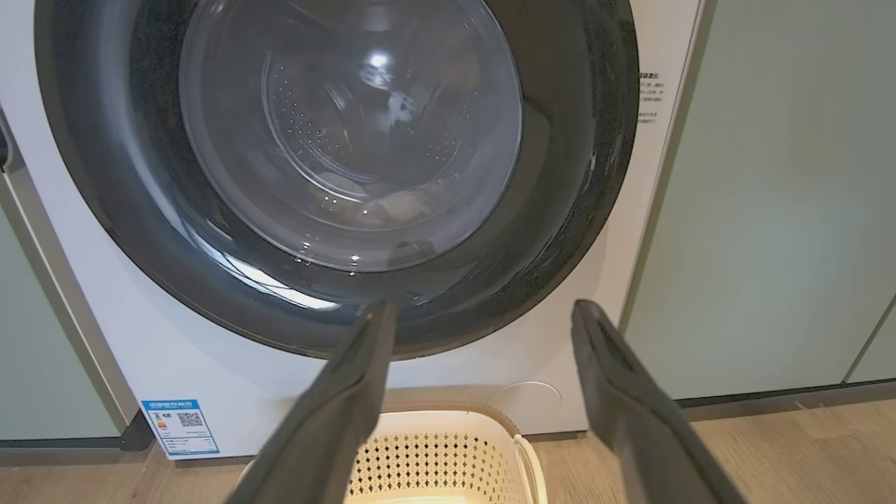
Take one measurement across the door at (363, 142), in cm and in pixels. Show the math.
Actual size ~ 47.2 cm
Endpoints: (56, 142), (634, 142)
Size in pixels = 634 - 56 = 578 px
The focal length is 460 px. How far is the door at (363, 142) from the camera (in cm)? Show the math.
Depth = focal length * actual size / size in pixels = 460 * 47.2 / 578 = 37.6 cm
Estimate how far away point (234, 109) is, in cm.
39.9
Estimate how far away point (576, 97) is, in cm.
38.4
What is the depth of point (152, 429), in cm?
57.6
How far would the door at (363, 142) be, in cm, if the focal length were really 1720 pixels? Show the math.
Depth = focal length * actual size / size in pixels = 1720 * 47.2 / 578 = 140.5 cm
